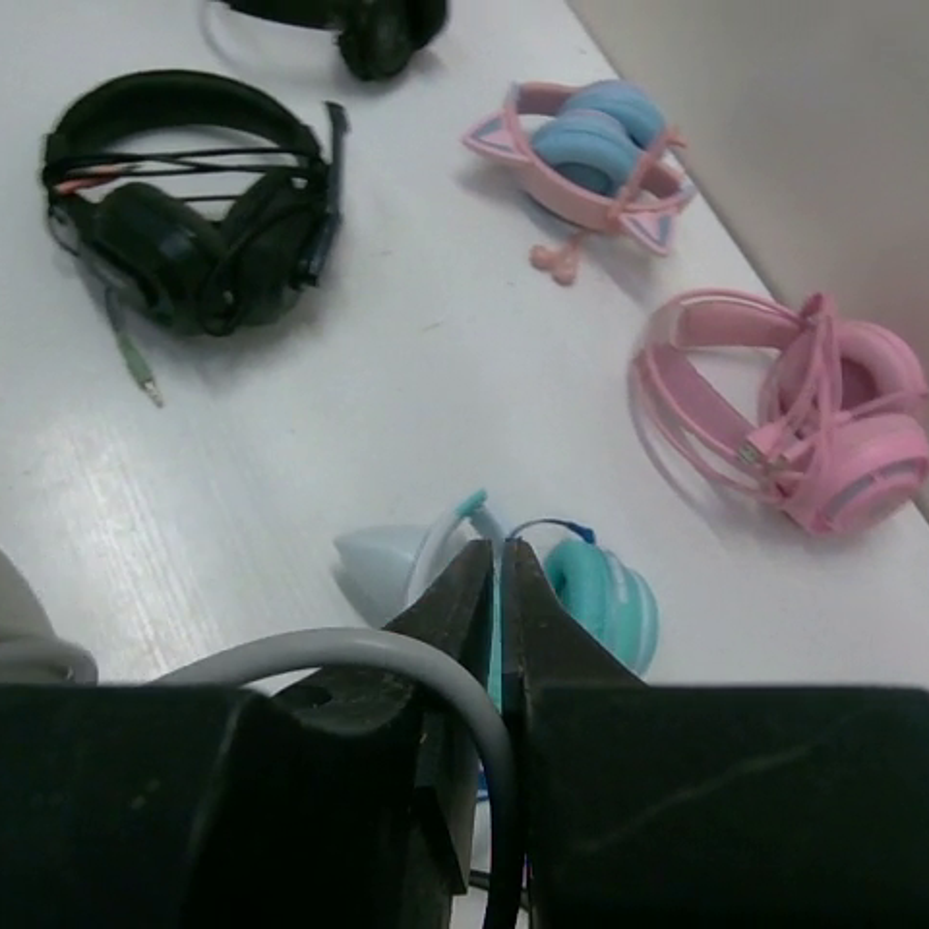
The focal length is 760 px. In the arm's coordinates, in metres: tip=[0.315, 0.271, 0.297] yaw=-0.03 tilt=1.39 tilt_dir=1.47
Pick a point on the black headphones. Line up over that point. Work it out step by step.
Black headphones: pixel (192, 271)
Going straight down, the gripper lands at: (307, 751)
Error right in the picture ≈ -0.101 m
Error up in the picture ≈ 0.220 m
Picture right, in the arm's axes = (cos(yaw), sin(yaw)) = (cos(-0.03), sin(-0.03)) = (1.000, -0.030)
Picture up, in the arm's axes = (-sin(yaw), cos(yaw)) = (0.030, 1.000)
Move = error right × picture right + error up × picture up = -0.101 × (1.000, -0.030) + 0.220 × (0.030, 1.000) = (-0.094, 0.223) m
New position = tip + move = (0.315, 0.271) + (-0.094, 0.223) = (0.221, 0.494) m
Length of the move = √((-0.094)² + 0.223²) = 0.242 m
Lined up before the move (within 0.02 m)? 0.242 ≥ 0.02, so no
